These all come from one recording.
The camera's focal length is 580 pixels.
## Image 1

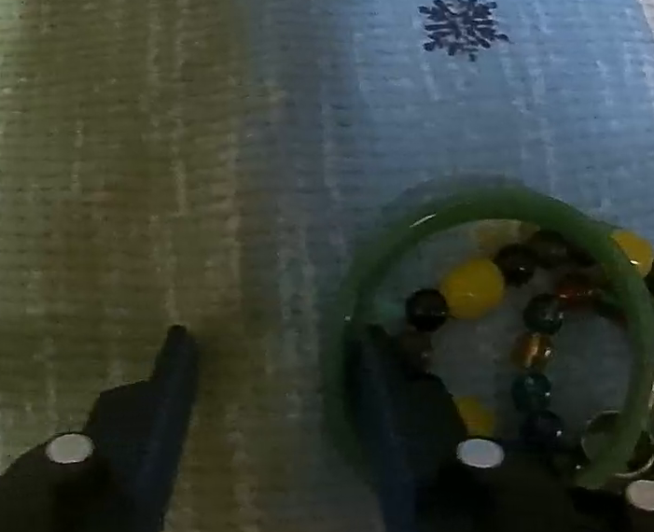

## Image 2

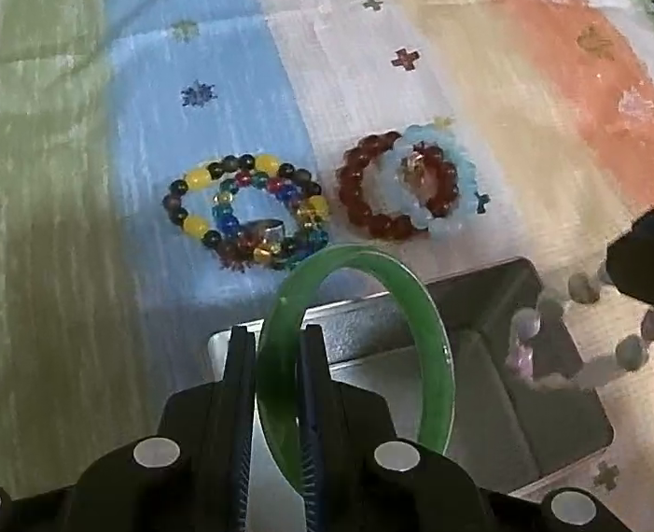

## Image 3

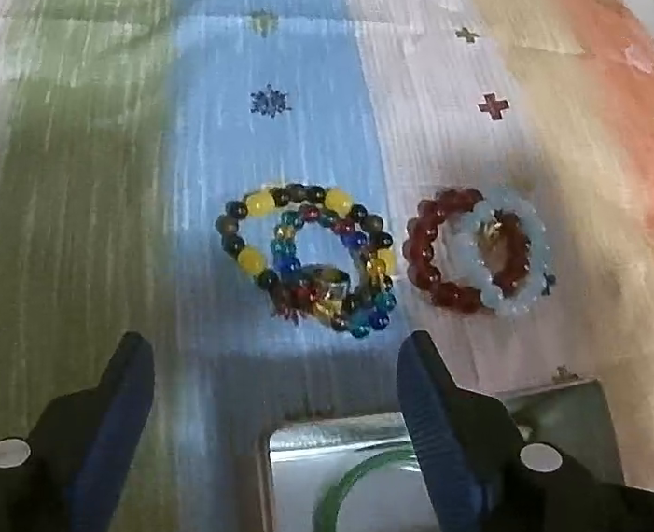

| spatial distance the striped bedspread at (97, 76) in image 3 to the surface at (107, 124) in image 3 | 3.6 cm. |
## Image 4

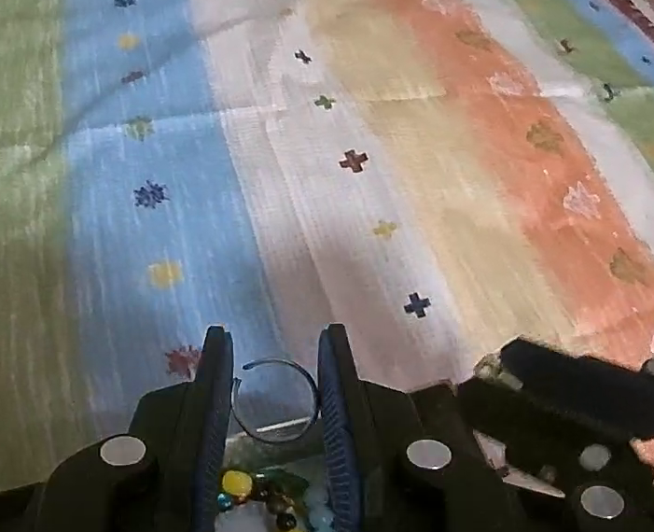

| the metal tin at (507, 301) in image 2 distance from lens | 25.3 cm. |
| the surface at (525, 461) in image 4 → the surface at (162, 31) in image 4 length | 44.5 cm. |
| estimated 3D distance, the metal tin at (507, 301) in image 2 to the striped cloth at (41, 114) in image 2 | 29.3 cm. |
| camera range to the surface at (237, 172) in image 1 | 12.7 cm. |
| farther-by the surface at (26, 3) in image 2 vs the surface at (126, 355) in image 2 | 10.8 cm. |
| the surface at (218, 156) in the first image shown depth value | 12.7 cm. |
